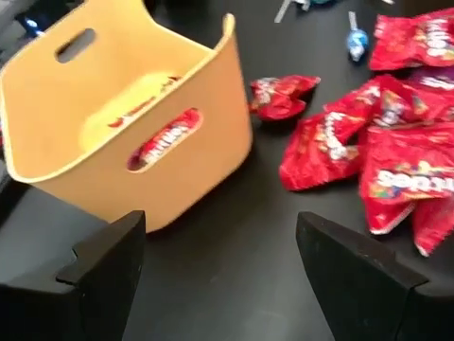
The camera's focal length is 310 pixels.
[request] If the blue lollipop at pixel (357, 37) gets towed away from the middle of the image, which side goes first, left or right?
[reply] right
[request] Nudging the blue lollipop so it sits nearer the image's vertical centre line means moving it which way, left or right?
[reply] left
